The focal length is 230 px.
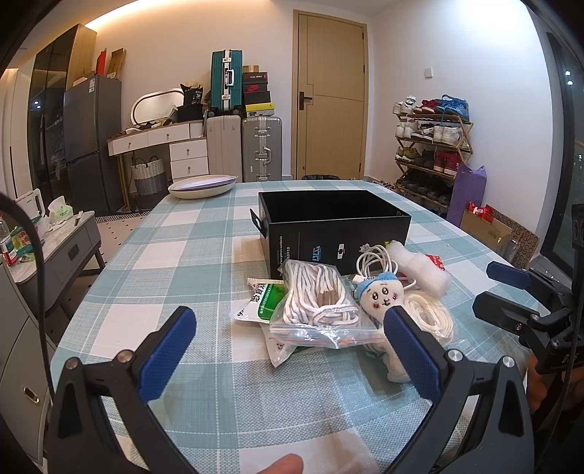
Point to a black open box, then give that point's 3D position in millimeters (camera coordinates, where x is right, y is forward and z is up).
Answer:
(334, 226), at (46, 231, 16)

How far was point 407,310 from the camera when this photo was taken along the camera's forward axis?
0.178 meters

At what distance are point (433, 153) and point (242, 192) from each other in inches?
61.43

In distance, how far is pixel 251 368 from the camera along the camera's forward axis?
0.152m

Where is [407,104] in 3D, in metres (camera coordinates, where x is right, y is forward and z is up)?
(0.940, 1.375, 1.109)

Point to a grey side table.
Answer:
(54, 240)

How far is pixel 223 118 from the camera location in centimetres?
160.9

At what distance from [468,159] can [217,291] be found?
1765 millimetres

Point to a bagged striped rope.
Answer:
(315, 302)

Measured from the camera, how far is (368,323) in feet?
0.520

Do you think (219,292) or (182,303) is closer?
(182,303)

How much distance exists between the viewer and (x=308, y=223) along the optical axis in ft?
0.729

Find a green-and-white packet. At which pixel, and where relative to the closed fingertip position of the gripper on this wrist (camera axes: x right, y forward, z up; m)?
(261,300), offset (-0.026, 0.065, -0.018)

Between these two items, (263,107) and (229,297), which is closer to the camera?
(229,297)

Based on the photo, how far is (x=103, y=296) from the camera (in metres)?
0.199

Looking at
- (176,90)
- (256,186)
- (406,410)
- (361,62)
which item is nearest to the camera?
(406,410)

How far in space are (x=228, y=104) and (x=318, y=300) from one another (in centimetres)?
196.5

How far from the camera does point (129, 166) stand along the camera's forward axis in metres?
1.758

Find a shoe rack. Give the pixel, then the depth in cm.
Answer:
(431,153), 139.7 cm

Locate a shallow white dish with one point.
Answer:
(203, 187)

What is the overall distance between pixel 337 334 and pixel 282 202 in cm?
22.6

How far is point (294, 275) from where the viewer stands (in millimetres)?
194

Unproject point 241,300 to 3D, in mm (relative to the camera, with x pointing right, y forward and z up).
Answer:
(-51, 223, -60)
